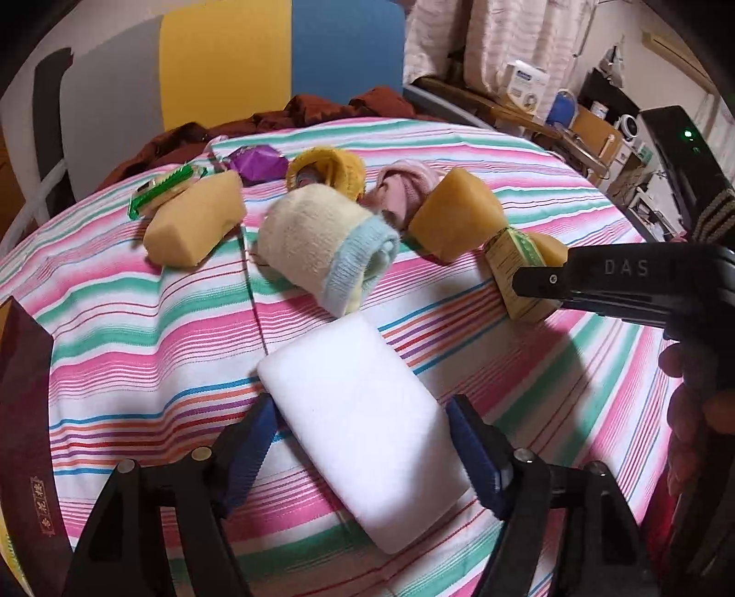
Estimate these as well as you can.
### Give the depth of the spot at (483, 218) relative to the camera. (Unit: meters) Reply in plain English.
The spot at (483, 218) sits 0.156 meters from the camera.

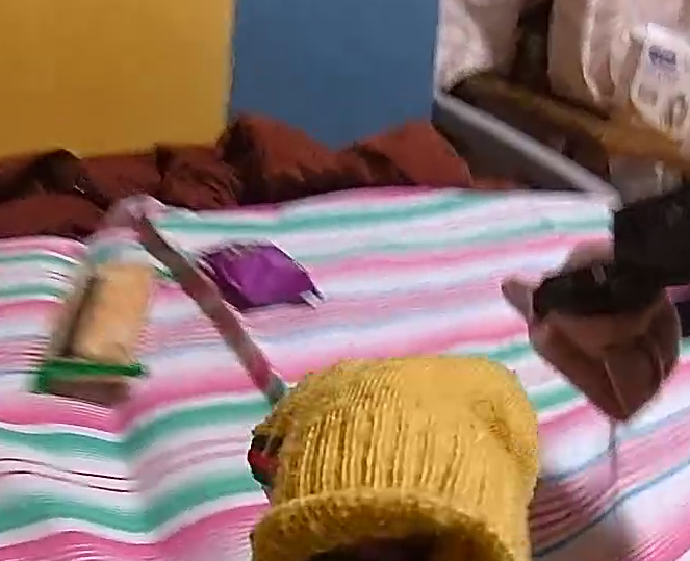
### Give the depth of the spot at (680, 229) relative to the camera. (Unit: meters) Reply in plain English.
The spot at (680, 229) sits 0.158 meters from the camera.

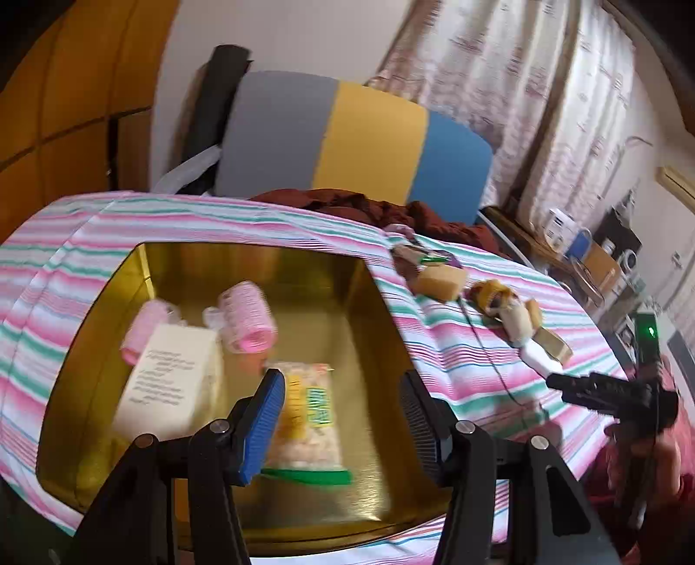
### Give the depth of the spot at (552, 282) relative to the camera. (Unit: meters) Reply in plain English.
The spot at (552, 282) sits 0.692 meters from the camera.

